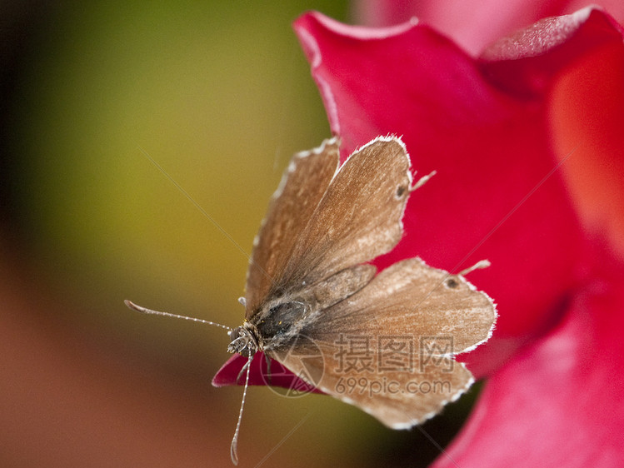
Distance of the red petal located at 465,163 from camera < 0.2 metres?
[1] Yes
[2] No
1
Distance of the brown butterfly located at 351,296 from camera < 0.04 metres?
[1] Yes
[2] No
2
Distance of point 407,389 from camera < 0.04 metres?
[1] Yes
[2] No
2
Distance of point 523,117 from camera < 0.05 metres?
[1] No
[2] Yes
1
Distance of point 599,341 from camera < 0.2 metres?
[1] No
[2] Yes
2
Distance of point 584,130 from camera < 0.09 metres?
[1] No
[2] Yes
1
